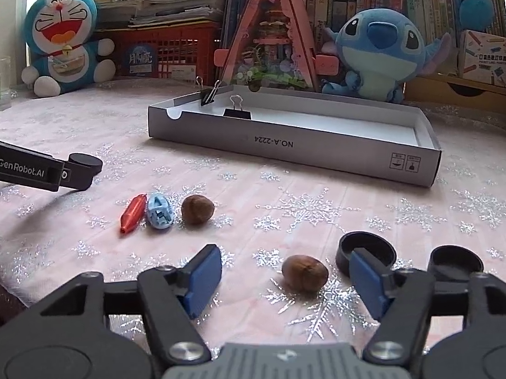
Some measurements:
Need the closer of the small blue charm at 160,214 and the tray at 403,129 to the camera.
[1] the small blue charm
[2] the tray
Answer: 1
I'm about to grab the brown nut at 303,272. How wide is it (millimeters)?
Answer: 24 millimeters
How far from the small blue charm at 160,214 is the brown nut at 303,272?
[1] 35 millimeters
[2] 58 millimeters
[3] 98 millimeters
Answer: 3
